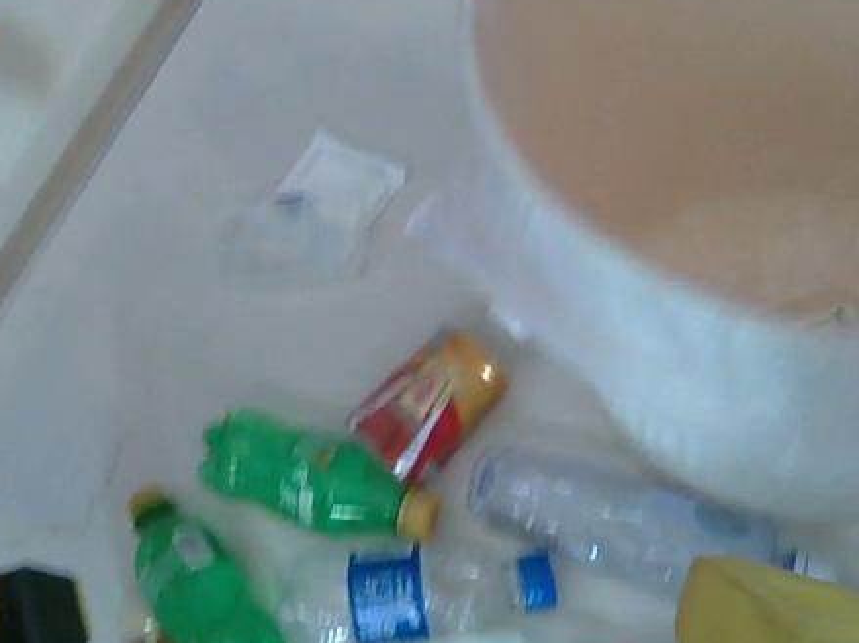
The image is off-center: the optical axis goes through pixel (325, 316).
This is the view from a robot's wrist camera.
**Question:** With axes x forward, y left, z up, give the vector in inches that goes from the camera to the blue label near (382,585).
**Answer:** (16.7, -1.3, -5.9)

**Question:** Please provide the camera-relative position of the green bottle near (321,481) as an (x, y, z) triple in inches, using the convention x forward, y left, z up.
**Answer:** (18.2, 0.1, -3.9)

